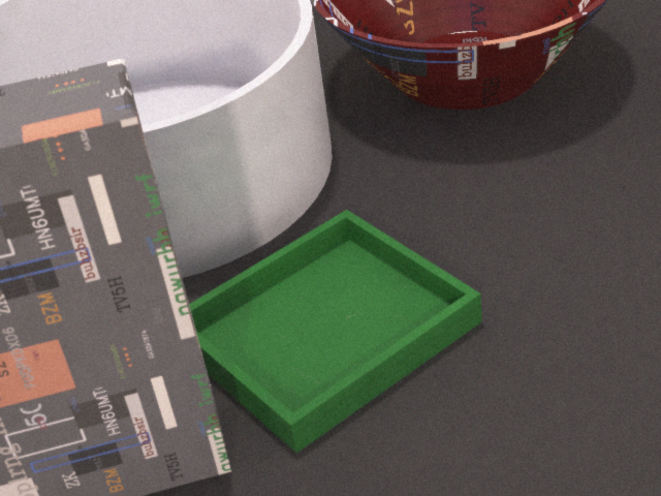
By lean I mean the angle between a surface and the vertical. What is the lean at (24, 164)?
0 degrees.
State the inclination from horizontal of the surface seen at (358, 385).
89 degrees.
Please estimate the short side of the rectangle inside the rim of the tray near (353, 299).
0.054 m.
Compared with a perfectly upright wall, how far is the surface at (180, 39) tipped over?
0 degrees.
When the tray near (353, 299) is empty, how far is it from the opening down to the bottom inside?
0.008 m.
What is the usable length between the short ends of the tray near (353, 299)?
0.064 m.
